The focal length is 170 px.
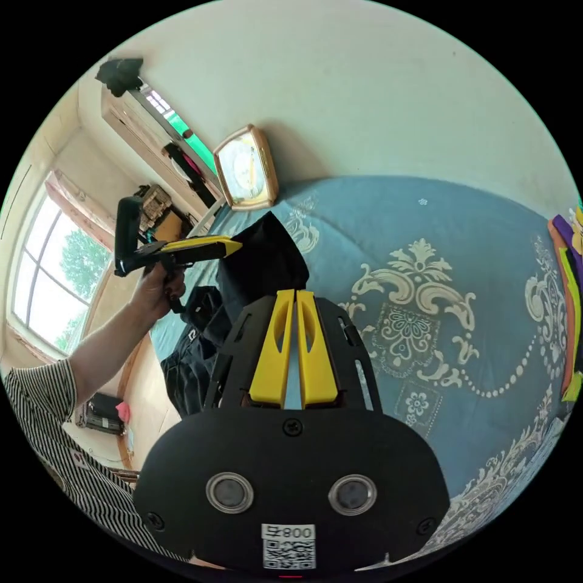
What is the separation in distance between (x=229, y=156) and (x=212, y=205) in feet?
1.162

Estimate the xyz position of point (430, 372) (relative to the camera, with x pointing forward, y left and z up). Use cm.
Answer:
(19.3, -20.7, -11.7)

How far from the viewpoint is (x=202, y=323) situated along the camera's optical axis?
433 millimetres

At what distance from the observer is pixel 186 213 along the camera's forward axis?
1.585m

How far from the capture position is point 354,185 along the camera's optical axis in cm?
45.2

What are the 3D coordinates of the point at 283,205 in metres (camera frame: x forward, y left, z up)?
(0.581, 0.038, 0.335)

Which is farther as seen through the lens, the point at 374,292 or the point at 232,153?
the point at 232,153

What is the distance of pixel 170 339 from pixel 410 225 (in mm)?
858

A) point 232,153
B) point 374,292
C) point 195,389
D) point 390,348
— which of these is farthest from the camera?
point 232,153

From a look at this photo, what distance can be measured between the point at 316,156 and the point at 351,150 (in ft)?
0.438

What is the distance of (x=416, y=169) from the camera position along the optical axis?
0.331 metres

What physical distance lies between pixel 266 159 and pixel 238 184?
0.817 ft

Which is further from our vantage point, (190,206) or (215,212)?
(190,206)

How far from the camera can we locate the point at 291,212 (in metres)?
0.539

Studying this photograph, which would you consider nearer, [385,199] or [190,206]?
[385,199]

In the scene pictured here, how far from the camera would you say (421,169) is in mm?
322

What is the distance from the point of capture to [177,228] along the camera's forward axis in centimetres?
163.0

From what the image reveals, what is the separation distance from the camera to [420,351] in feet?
0.705

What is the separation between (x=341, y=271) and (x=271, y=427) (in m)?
0.339

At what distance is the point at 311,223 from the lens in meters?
0.465

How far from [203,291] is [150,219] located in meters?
1.598

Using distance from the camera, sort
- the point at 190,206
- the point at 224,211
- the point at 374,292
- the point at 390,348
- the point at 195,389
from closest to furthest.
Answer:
the point at 390,348, the point at 374,292, the point at 195,389, the point at 224,211, the point at 190,206

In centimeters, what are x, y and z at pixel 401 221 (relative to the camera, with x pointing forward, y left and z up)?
(32.4, -24.8, 16.9)
